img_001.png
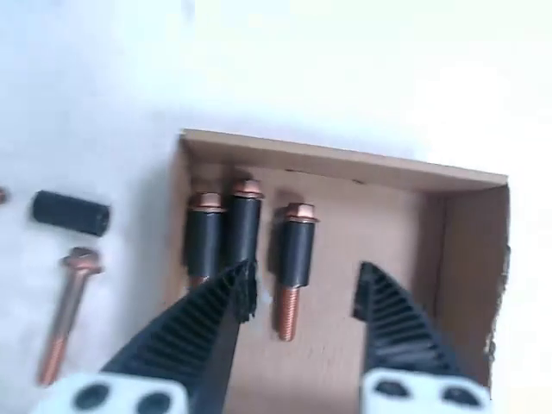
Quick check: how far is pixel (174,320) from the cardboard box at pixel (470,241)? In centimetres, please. about 15.2 centimetres
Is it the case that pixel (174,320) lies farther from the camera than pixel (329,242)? no
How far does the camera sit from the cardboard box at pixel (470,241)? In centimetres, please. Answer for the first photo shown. about 19.2 centimetres
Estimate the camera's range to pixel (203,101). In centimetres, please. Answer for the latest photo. about 20.7 centimetres
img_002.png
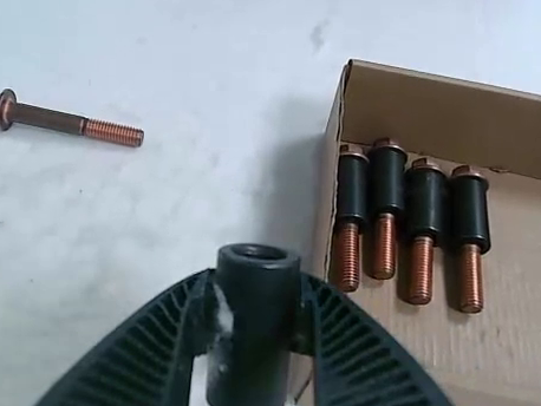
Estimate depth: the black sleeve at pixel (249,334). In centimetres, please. about 12.3 centimetres
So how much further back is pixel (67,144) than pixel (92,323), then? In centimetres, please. about 5.3 centimetres
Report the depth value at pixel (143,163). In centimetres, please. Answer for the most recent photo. about 26.4 centimetres
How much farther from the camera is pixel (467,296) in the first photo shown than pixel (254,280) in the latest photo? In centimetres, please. 7.1 centimetres
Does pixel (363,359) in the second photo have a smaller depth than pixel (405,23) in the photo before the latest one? yes
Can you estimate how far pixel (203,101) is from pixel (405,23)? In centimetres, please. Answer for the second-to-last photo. about 11.9 centimetres
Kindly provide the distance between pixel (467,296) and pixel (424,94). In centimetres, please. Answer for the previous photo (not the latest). about 11.0 centimetres
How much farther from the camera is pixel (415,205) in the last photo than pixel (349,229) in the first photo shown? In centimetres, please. 3.5 centimetres
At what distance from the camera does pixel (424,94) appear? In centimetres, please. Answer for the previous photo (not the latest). about 21.7 centimetres
